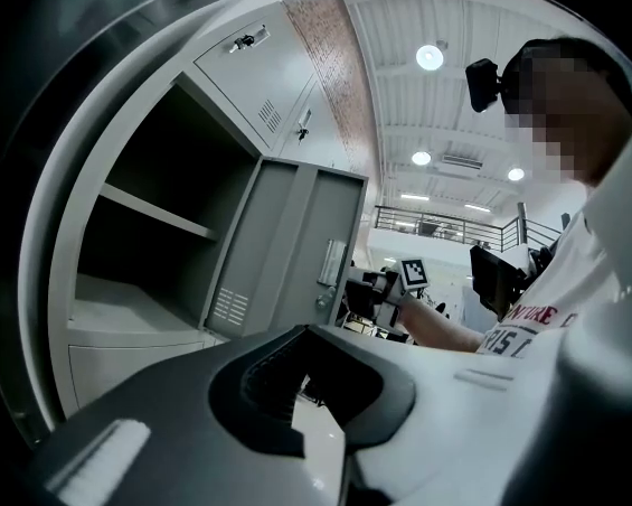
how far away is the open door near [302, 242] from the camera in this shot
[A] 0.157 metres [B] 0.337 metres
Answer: B
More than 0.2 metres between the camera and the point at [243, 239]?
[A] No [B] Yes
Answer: B
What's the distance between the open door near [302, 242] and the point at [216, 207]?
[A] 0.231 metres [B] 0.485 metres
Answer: A
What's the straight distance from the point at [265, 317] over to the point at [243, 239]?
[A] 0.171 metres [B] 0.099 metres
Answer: A
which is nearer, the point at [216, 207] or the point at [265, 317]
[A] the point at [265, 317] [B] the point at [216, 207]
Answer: A
